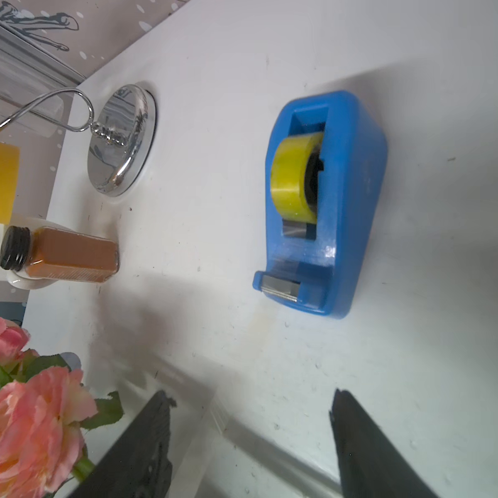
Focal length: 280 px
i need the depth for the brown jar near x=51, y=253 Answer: roughly 292 mm
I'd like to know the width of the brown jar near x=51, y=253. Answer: roughly 52 mm
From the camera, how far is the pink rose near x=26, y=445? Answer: roughly 169 mm
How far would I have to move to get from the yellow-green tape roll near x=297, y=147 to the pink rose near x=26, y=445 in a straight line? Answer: roughly 228 mm
